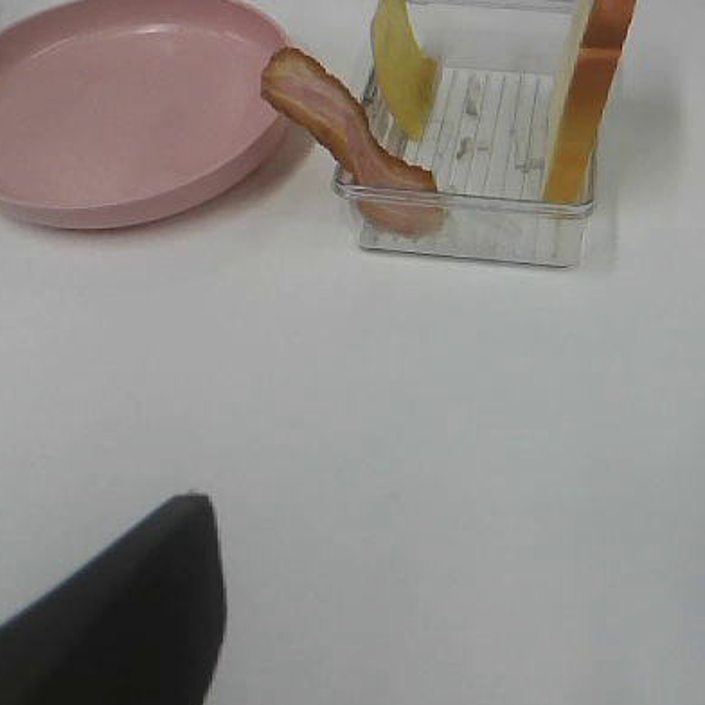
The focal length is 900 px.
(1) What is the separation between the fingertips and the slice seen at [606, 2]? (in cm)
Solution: About 35.9cm
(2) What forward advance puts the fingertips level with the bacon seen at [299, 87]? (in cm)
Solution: About 35.7cm
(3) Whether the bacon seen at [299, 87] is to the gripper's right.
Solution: No
